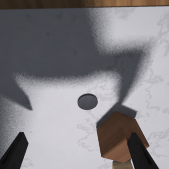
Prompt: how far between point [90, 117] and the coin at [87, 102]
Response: 0.026 meters

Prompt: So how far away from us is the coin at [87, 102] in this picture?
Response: 0.121 meters

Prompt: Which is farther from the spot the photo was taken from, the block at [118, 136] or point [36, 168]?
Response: point [36, 168]

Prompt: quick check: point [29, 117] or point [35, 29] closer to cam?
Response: point [35, 29]

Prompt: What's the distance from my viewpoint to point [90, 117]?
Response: 0.138 meters

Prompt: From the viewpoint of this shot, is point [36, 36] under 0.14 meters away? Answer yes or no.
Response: yes

